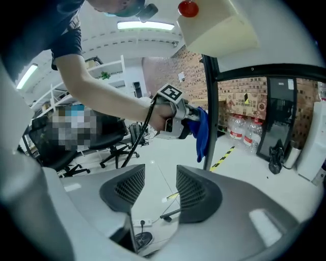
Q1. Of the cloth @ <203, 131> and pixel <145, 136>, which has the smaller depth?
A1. The cloth @ <203, 131>

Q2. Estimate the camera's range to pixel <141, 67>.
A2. About 5.201 meters

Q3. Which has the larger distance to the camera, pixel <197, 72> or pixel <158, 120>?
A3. Pixel <197, 72>

